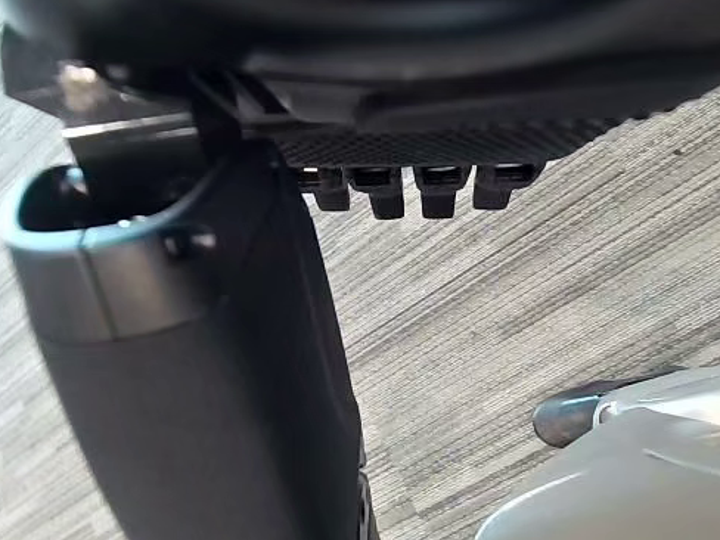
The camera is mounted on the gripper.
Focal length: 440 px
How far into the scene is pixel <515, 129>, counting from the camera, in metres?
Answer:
It's roughly 0.067 m from the lens.
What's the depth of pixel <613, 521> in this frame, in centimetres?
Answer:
That's 10.3 cm.
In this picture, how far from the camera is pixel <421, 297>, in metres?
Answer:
Roughly 0.649 m from the viewpoint.
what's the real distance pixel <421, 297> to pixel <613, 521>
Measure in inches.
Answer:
roughly 21.6 in
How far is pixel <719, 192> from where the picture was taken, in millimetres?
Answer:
About 518 mm from the camera.
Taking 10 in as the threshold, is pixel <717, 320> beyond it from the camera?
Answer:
Yes
